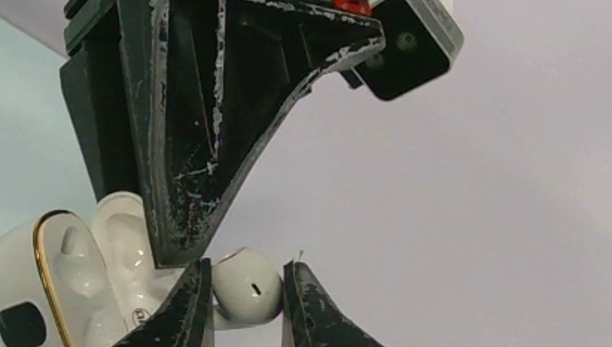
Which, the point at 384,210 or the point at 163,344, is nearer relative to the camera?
the point at 163,344

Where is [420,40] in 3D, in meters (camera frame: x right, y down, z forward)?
(0.047, -0.055, 0.273)

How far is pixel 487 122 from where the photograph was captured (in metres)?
0.683

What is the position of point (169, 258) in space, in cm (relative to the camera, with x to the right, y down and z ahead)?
(-3.7, 2.3, 17.0)

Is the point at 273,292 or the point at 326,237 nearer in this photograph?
the point at 273,292

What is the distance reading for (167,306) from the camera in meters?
0.110

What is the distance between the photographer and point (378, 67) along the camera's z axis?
286 mm

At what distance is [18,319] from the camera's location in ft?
0.533

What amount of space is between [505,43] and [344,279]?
302mm

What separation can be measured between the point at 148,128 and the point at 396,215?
0.538 meters

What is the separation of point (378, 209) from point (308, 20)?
49.7 centimetres

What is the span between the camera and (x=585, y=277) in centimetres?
60.2

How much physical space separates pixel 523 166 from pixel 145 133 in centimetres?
54.5

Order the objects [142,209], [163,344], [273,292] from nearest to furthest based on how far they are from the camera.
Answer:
1. [163,344]
2. [273,292]
3. [142,209]

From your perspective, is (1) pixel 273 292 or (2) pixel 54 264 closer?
(1) pixel 273 292

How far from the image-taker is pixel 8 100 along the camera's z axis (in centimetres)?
62.0

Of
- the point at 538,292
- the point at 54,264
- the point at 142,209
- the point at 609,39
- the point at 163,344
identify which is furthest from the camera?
the point at 609,39

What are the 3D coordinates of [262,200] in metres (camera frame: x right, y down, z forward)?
(-0.053, 0.032, 0.759)

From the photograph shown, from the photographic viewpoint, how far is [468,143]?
2.245ft

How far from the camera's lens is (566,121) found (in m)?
0.651

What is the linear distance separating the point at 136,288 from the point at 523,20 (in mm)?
627

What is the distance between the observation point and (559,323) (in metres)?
0.600

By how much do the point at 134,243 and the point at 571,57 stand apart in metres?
0.598
